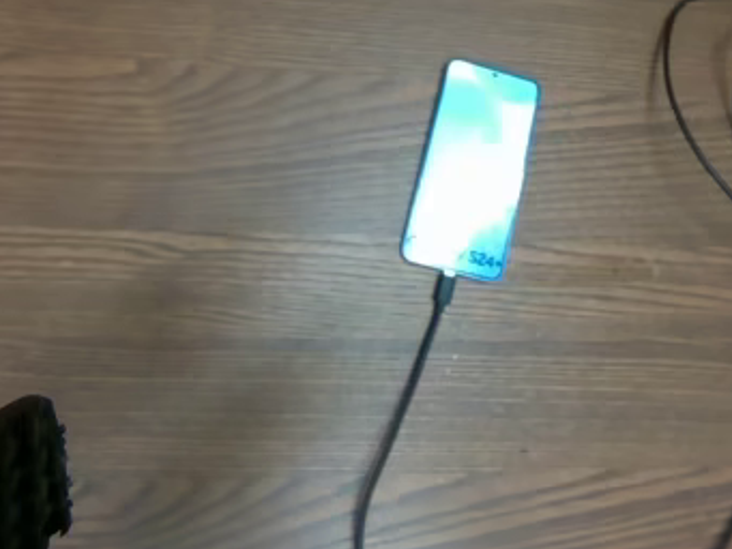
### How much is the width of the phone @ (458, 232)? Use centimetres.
Roughly 8 centimetres.

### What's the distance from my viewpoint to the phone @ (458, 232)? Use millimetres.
Roughly 506 millimetres.

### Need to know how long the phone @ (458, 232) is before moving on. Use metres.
0.16 metres or so.

